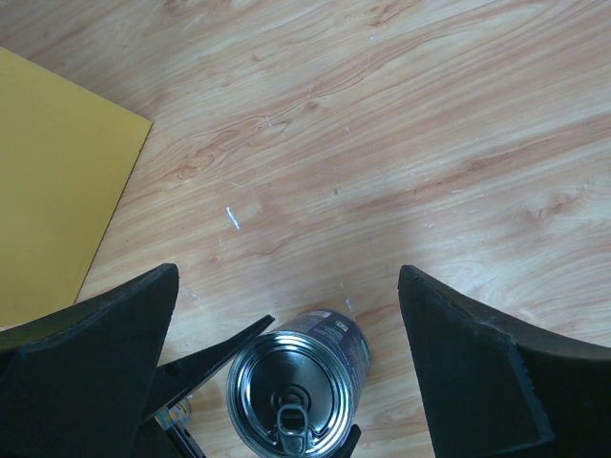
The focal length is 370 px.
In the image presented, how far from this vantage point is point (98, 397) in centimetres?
9.4

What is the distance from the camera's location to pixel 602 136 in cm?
29.2

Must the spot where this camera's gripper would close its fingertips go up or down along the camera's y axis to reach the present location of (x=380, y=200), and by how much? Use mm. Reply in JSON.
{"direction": "up", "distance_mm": 43}

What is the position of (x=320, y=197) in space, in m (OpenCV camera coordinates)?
(0.016, -0.028, 0.352)

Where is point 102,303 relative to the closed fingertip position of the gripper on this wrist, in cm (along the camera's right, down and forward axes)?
(-4.9, 0.2, -4.7)

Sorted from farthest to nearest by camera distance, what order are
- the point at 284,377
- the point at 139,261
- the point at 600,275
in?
the point at 139,261
the point at 600,275
the point at 284,377

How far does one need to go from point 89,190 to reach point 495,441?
39.8 centimetres

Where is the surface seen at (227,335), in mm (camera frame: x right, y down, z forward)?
(-75, 108, 368)

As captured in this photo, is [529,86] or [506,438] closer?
[506,438]

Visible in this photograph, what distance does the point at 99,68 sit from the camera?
17.16 inches

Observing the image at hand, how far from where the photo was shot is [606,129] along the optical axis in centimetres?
29.2

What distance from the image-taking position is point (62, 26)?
456mm

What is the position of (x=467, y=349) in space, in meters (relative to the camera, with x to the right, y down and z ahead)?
(0.039, 0.029, 0.087)

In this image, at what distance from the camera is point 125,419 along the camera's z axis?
0.108 m

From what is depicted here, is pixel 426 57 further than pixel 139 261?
No

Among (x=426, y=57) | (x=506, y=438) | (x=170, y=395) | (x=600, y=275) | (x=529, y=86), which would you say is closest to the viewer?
(x=506, y=438)

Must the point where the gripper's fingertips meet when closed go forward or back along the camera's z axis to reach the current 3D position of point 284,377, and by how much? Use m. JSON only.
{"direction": "forward", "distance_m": 0.075}

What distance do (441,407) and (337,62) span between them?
0.328 m

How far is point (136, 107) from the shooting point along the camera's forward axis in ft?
1.370

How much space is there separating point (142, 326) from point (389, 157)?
271 mm

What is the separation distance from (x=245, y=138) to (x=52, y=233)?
0.208 m

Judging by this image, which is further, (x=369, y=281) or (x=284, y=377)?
(x=369, y=281)

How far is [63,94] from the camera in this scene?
306 mm

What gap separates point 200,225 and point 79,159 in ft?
0.415

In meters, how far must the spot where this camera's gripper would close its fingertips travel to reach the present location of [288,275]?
0.208

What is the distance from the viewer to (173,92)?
0.405 metres

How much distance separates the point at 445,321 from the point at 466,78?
290 millimetres
